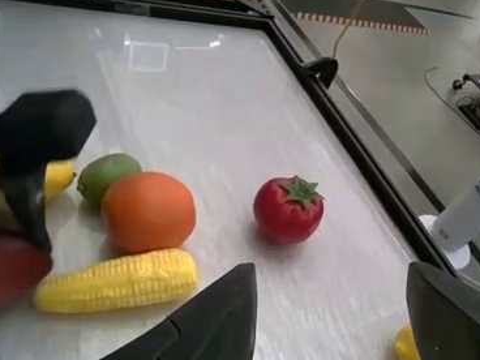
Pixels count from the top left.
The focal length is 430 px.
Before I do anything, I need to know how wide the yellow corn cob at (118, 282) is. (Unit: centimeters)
4.0 cm, roughly.
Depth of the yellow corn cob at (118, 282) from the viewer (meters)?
The yellow corn cob at (118, 282) sits about 0.317 m away.
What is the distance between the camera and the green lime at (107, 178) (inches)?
About 14.7 in.
